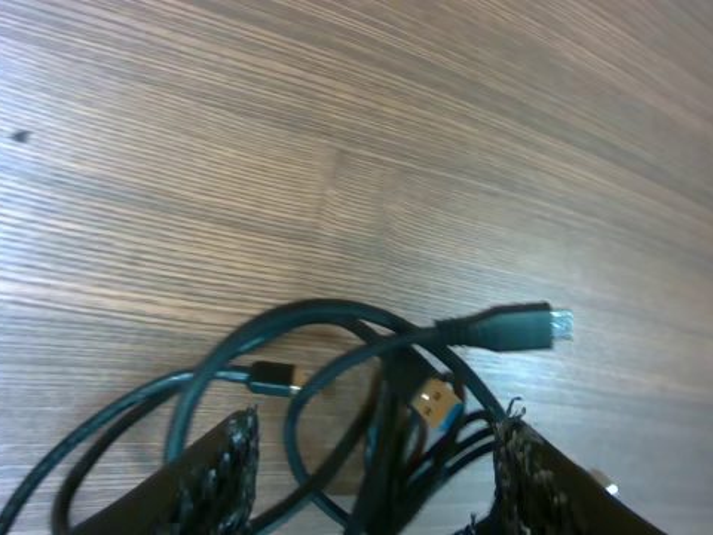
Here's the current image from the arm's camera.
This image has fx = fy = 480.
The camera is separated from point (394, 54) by 0.25 m.
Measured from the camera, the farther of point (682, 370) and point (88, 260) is point (682, 370).
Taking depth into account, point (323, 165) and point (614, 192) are 0.21 m apart.
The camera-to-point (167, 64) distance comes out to 0.21 m.
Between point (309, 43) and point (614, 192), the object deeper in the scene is point (614, 192).
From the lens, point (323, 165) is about 0.24 m away.
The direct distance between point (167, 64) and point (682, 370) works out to 0.40 m.
